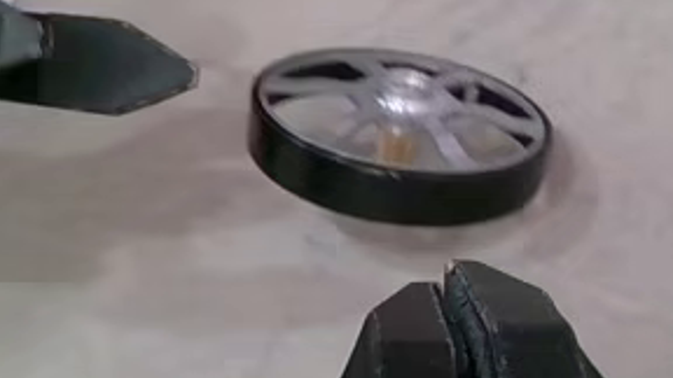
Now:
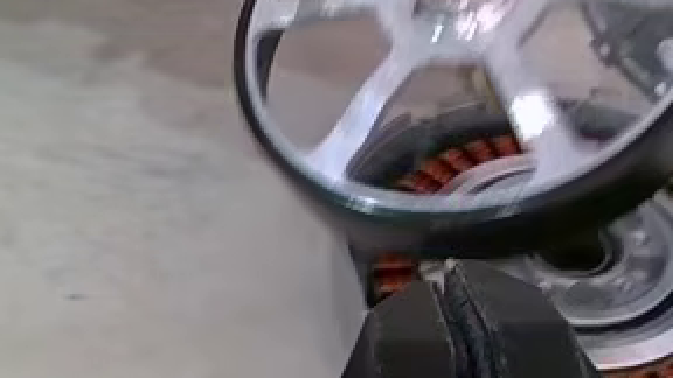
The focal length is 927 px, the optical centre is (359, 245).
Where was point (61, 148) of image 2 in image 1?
out of view
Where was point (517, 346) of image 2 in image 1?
on the gripper
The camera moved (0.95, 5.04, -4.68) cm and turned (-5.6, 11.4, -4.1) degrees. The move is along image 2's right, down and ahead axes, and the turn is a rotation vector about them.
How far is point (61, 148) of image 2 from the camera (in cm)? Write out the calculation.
Match in image 1: out of view, so can't triangulate
Depth by eye ≈ 23.6 cm
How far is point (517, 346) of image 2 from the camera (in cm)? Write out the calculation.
Match in image 1: it moves with the camera, so can't triangulate
Depth by eye ≈ 7.6 cm
